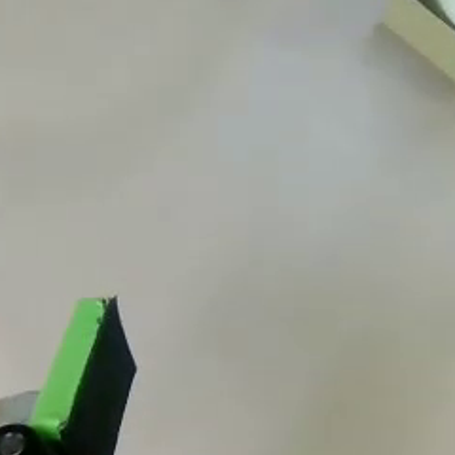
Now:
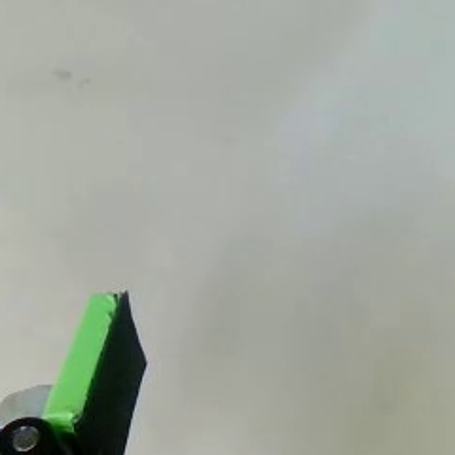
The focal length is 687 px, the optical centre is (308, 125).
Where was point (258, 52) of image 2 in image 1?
[109, 143]
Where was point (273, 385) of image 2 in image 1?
hidden
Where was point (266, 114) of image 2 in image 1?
[107, 192]
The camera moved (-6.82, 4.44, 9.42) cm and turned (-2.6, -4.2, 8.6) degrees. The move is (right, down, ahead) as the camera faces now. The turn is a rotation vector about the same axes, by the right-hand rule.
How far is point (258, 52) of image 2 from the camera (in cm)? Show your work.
Same point in image 1: (109, 143)
Lens distortion: too large to triangulate
Estimated depth ≈ 33.1 cm
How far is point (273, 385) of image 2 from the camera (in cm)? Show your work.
Same point in image 1: hidden, so can't triangulate
Estimated depth ≈ 32.6 cm
